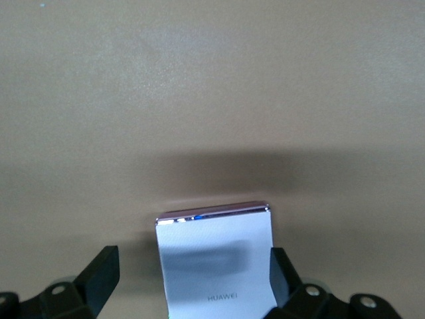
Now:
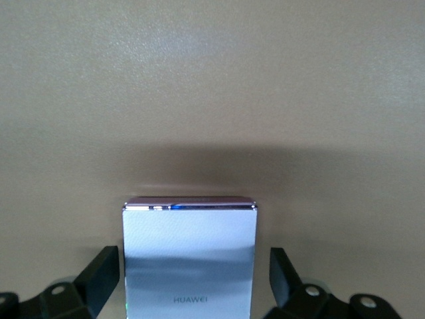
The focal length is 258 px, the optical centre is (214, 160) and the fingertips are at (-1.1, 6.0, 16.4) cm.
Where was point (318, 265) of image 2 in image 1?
[330, 257]
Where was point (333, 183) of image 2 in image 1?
[338, 180]
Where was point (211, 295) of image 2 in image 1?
[240, 291]
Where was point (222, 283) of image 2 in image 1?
[248, 280]
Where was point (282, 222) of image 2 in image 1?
[295, 219]
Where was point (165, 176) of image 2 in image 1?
[185, 187]
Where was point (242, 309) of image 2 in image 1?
[269, 301]
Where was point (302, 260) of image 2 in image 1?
[317, 252]
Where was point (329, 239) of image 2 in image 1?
[340, 231]
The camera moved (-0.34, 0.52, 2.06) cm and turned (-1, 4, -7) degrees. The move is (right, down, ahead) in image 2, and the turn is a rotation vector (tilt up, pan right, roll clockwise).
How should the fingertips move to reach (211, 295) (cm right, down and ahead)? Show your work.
Match in image 1: (240, 291)
Lens distortion: small
Corrected for the turn = (240, 291) rotated by (1, -4, 7) degrees = (206, 286)
Disparity in y = 286 - 295 = -9 px, too small to triangulate
Depth by eye ~ 14.5 cm
Right of the camera = (x - centre x) * depth / focal length = (211 - 214) * 14.5 / 258 = -0.2 cm
Down from the camera = (y - centre y) * depth / focal length = (295 - 160) * 14.5 / 258 = 7.6 cm
Offset = (right, down, depth) - fingertips = (-0.2, 7.6, 14.5) - (-1.1, 6.0, 16.4) = (0.9, 1.6, -1.9) cm
Between the fingers? maybe
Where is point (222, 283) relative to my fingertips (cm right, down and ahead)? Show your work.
Match in image 1: (248, 280)
Lens distortion: small
Corrected for the turn = (248, 280) rotated by (1, -4, 7) degrees = (215, 276)
Disparity in x = 215 - 222 = -7 px, too small to triangulate
Depth by eye ~ 14.4 cm
Right of the camera = (x - centre x) * depth / focal length = (222 - 214) * 14.4 / 258 = 0.4 cm
Down from the camera = (y - centre y) * depth / focal length = (283 - 160) * 14.4 / 258 = 6.9 cm
Offset = (right, down, depth) - fingertips = (0.4, 6.9, 14.4) - (-1.1, 6.0, 16.4) = (1.5, 0.9, -2.0) cm
Between the fingers? yes
